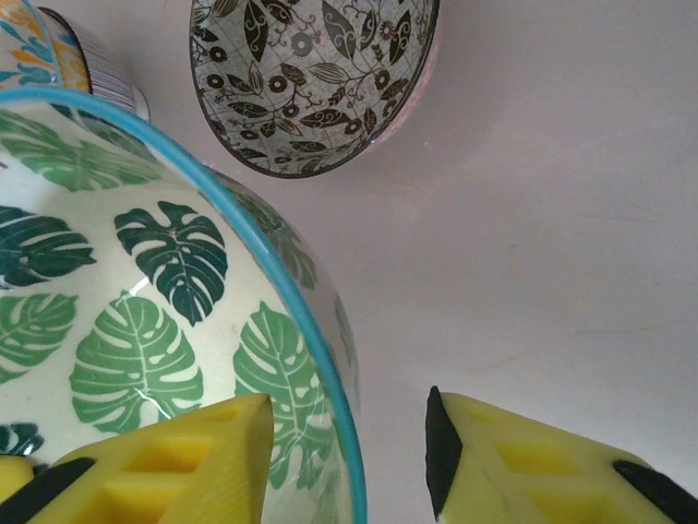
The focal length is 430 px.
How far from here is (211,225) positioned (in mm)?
114

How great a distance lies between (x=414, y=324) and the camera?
214 millimetres

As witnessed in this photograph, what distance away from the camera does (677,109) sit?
0.150m

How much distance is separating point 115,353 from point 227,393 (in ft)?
0.117

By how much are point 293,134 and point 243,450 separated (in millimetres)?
166

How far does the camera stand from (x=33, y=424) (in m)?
0.119

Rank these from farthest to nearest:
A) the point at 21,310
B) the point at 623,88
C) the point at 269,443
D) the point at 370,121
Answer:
the point at 370,121 > the point at 623,88 > the point at 21,310 > the point at 269,443

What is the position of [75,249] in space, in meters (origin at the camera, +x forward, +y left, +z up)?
(0.117, 0.075, 0.003)

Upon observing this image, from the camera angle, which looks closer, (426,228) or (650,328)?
(650,328)

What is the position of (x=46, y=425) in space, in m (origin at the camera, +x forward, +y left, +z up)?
(0.120, 0.085, -0.046)

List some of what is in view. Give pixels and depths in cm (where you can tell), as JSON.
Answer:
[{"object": "dark leaf-patterned bowl", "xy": [311, 76], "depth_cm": 21.5}, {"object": "orange-and-blue patterned bowl", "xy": [44, 44]}]

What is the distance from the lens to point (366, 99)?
0.664 ft

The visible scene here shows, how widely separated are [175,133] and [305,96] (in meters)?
0.119

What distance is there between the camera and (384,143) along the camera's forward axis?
0.687 ft

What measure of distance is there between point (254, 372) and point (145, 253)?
0.046 metres

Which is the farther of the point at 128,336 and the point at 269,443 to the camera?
the point at 128,336

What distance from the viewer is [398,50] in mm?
190

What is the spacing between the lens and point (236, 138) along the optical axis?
0.192m
